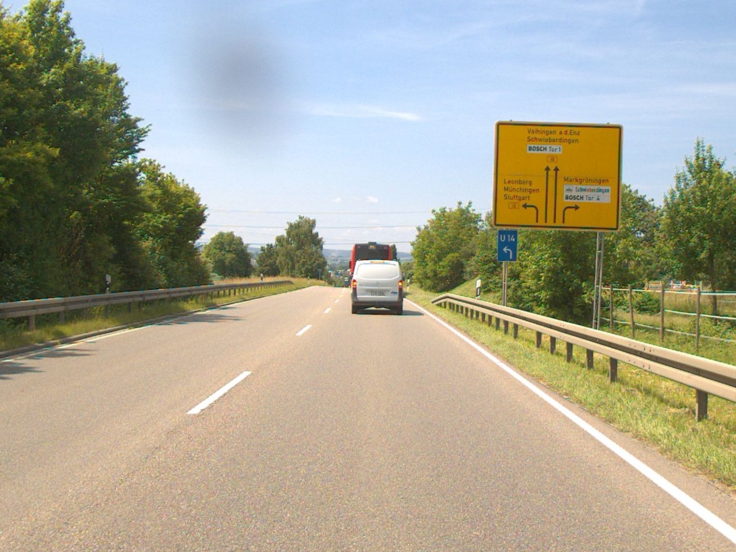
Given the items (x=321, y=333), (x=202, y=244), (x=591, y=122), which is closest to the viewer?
(x=321, y=333)

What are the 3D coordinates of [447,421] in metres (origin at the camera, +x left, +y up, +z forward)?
(-0.84, -1.44, 9.46)

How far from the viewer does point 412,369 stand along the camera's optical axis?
14388 millimetres

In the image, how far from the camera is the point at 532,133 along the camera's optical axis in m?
26.6

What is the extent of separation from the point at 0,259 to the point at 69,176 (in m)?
2.97

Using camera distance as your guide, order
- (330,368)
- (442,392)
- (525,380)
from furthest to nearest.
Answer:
(330,368) > (525,380) > (442,392)

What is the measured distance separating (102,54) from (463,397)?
22482 mm

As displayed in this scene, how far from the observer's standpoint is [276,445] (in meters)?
8.10

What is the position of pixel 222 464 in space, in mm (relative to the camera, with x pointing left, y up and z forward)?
(1150, -1422, 7244)

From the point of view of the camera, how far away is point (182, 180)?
45637mm

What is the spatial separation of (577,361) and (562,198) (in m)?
12.7

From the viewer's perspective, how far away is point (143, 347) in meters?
18.0

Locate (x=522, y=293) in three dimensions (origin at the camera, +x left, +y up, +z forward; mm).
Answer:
(-6625, -730, 38742)

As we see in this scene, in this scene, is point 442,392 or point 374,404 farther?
point 442,392

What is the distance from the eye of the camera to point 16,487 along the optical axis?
6.54 meters

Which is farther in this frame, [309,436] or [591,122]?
[591,122]

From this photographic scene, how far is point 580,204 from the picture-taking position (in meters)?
26.6

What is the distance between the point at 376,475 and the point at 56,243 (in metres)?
25.6

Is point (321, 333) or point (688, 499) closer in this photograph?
point (688, 499)

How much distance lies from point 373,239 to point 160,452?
4875cm

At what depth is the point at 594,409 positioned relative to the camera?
999 cm

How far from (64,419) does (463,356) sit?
853cm

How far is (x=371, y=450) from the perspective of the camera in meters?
7.96
